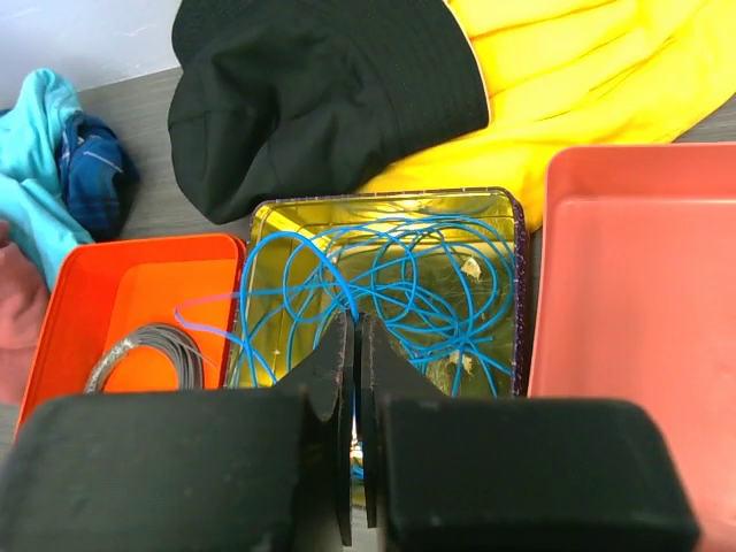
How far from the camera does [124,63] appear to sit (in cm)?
47.9

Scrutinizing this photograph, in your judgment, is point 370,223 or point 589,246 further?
point 370,223

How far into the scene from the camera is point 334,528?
70 millimetres

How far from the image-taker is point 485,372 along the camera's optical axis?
0.261 meters

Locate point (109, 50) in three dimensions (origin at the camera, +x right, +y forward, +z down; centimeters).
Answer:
(-26.9, 46.0, -23.3)

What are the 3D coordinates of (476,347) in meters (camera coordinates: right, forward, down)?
(0.064, 0.269, 0.043)

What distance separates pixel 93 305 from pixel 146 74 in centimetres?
26.7

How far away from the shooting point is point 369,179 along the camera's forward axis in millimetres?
313

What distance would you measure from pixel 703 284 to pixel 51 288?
471mm

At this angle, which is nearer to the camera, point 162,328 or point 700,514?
point 700,514

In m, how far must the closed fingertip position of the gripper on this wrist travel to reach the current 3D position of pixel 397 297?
0.150

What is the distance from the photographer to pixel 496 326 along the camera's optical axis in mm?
268

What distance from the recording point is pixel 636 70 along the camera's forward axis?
253mm

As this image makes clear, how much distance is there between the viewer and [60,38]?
454 mm

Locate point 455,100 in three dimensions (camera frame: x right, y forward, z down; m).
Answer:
(0.053, 0.274, -0.107)

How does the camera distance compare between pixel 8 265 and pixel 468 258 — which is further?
pixel 8 265

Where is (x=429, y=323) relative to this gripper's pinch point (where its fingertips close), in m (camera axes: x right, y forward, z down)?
(0.040, 0.135, 0.012)

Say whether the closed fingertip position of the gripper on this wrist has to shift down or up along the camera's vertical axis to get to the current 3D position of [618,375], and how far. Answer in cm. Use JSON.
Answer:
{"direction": "down", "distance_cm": 3.7}

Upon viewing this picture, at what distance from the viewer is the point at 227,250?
340mm

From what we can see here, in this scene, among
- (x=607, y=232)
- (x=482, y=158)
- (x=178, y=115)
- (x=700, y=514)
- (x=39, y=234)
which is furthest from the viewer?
(x=39, y=234)

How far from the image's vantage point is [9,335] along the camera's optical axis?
14.84 inches

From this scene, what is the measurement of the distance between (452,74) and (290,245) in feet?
0.501

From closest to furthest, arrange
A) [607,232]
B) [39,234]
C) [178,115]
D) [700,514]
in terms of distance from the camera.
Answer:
[700,514]
[607,232]
[178,115]
[39,234]

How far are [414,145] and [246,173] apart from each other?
126mm

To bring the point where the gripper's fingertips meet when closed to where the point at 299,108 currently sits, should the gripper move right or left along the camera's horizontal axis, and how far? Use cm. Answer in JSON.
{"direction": "left", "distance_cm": 4.8}

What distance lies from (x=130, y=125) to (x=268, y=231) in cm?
28.8

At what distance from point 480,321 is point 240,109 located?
21.7 cm
